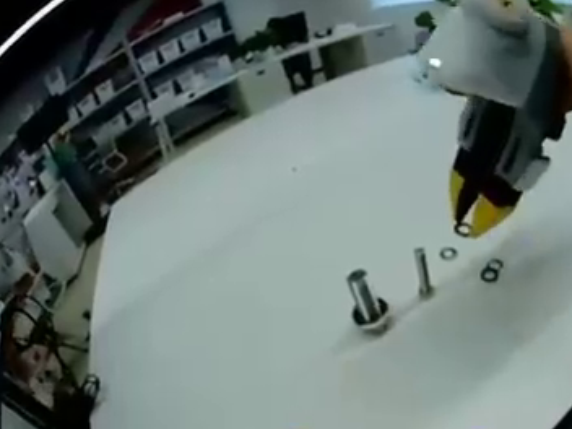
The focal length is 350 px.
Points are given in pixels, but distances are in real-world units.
| the point at column 502, row 264 → the point at column 540, row 125 length | 183 millimetres |
| the point at column 173, row 210 → the point at column 372, row 246 length | 537 millimetres |
| the point at column 366, row 17 → the point at column 385, row 400 length | 4579 millimetres |
| which nearer the point at column 173, row 210 or the point at column 332, row 47 | The point at column 173, row 210 |
| farther object (the point at column 540, row 125 | the point at column 366, row 17) | The point at column 366, row 17 |
| range to the point at column 372, row 246 | 409 millimetres |
| camera depth of the point at column 502, row 264 | 305 millimetres |
